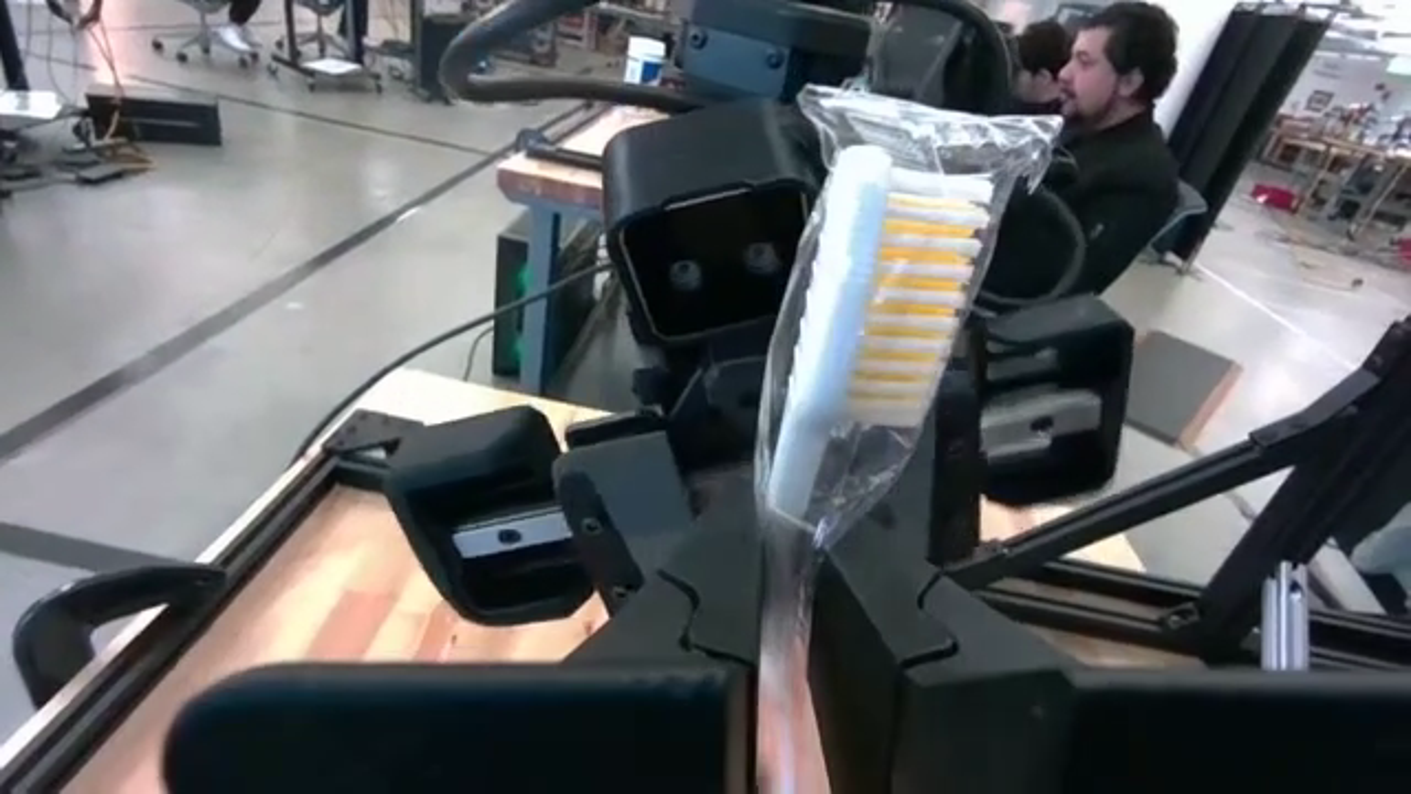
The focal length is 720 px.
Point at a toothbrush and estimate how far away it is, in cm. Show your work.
Position in the image: (889, 294)
Edges: (801, 326), (947, 359)
Size in the image = √((947 − 801)² + (359 − 326)²) = 150 px
True size ≈ 1.8 cm
Depth = focal length × true size / size in the image = 720 × 1.8 / 150 = 8.6 cm
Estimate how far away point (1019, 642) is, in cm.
6.2
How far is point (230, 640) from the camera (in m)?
0.436
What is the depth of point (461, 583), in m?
0.194
